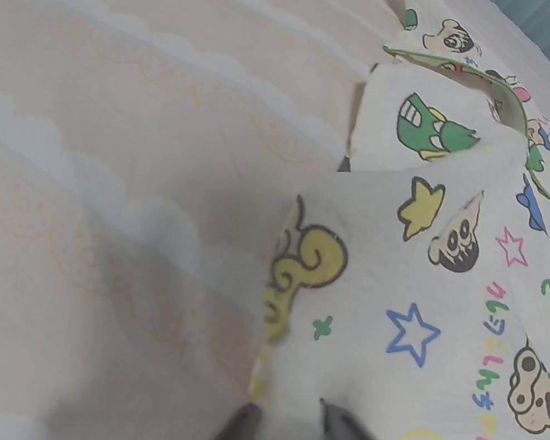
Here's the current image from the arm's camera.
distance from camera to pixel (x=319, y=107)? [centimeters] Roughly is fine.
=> 14 cm.
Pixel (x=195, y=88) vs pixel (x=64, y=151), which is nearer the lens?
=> Pixel (x=64, y=151).
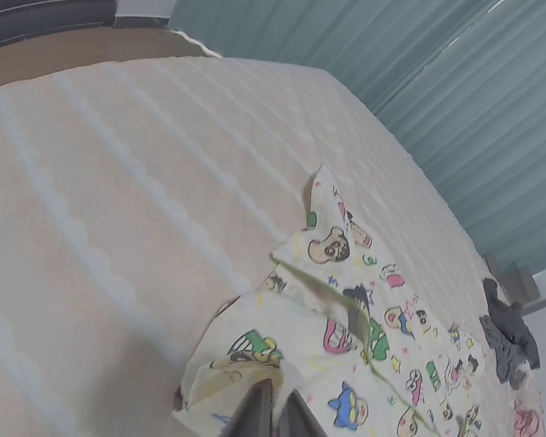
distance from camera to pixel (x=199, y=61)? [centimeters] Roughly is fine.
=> 42 cm.
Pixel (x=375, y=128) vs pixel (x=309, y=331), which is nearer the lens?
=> Pixel (x=309, y=331).
